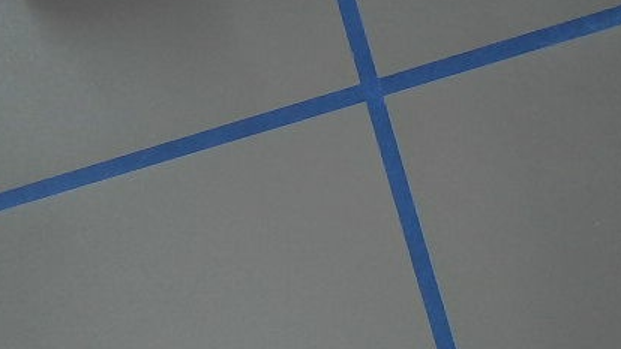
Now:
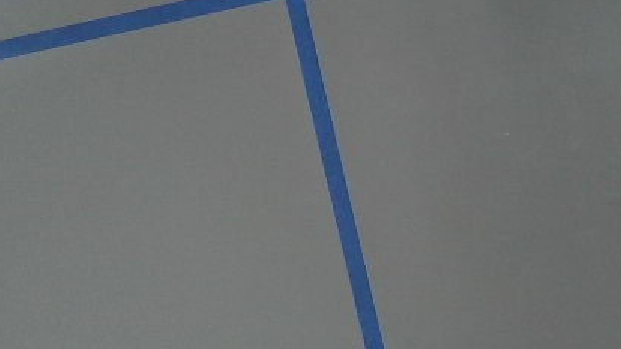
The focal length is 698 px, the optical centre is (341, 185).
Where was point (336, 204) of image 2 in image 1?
[427, 300]
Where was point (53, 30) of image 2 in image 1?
[151, 148]
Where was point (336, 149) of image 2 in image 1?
[424, 246]
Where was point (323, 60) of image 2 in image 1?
[406, 160]
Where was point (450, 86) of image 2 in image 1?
[536, 177]
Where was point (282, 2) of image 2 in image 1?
[363, 106]
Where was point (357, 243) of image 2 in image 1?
[450, 338]
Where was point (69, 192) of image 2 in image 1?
[175, 298]
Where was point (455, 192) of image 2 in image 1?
[546, 284]
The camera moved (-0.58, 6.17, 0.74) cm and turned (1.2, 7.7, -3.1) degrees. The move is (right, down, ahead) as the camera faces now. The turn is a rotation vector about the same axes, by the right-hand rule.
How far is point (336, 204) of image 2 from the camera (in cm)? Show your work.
Match in image 1: (427, 300)
Lens distortion: small
Without the rotation = (427, 300) rotated by (-1.2, -7.7, 3.1) degrees = (326, 316)
Disparity in y = 316 - 204 = 112 px
Pixels from centre = 316 - 185 = 131 px
Depth = (focal length * move down - pixels from centre * move ahead) / disparity = (698 * 6.17 - 131 * 0.74) / 112 = (4306.66 - 96.94) / 112 = 4209.72 / 112 = 37.6 cm
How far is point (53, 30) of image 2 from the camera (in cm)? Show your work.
Match in image 1: (151, 148)
Lens distortion: small
Without the rotation = (151, 148) rotated by (-1.2, -7.7, 3.1) degrees = (48, 148)
Disparity in y = 148 - 30 = 118 px
Pixels from centre = 148 - 185 = -37 px
Depth = (focal length * move down - pixels from centre * move ahead) / disparity = (698 * 6.17 - (-37) * 0.74) / 118 = (4306.66 - (-27.38)) / 118 = 4334.04 / 118 = 36.7 cm
